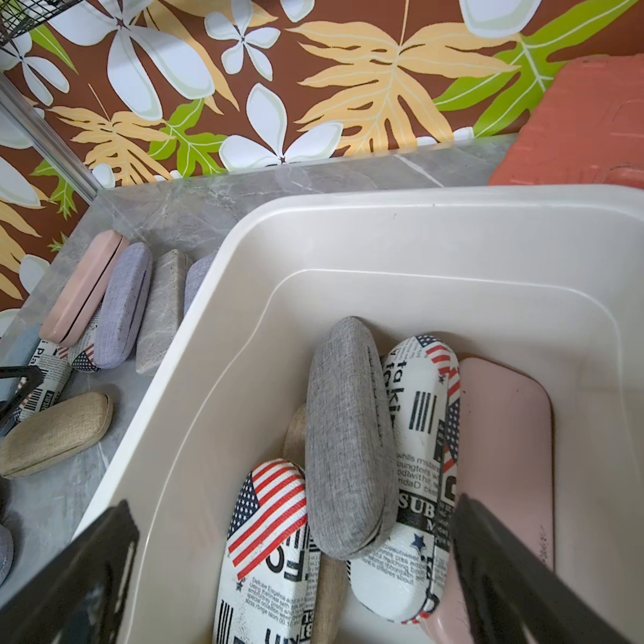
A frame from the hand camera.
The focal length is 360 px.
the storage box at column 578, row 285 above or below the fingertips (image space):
above
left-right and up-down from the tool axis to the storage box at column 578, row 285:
0.151 meters right, 0.021 meters up
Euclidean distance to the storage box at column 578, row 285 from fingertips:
0.189 meters
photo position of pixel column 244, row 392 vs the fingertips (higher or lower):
higher
